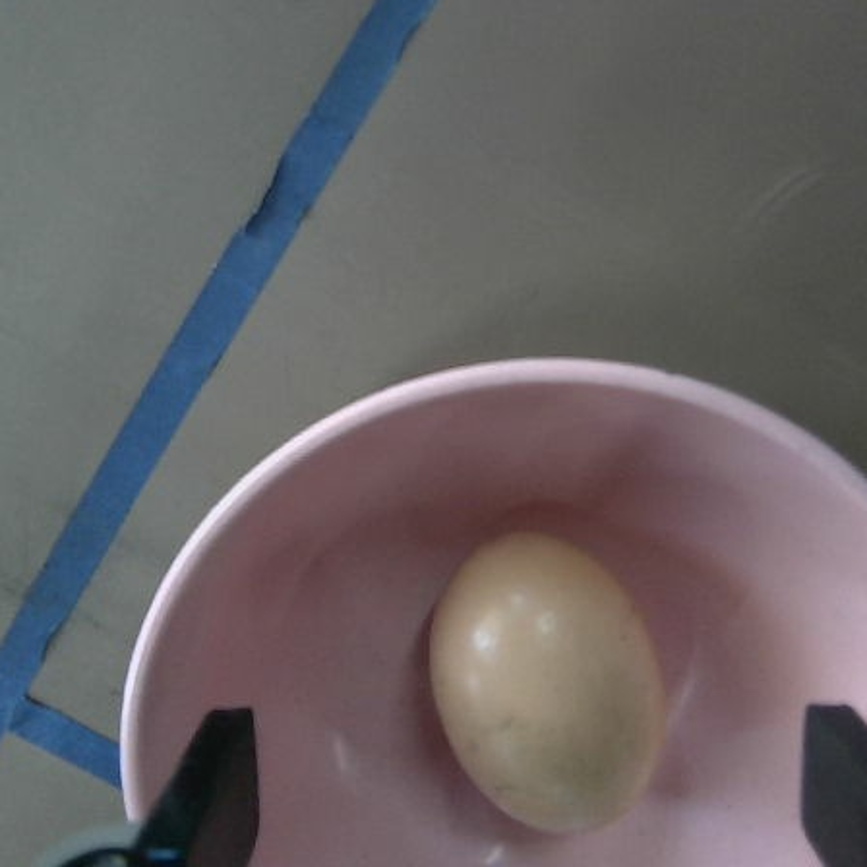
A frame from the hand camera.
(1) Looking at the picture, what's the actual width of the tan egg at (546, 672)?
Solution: around 1.7 in
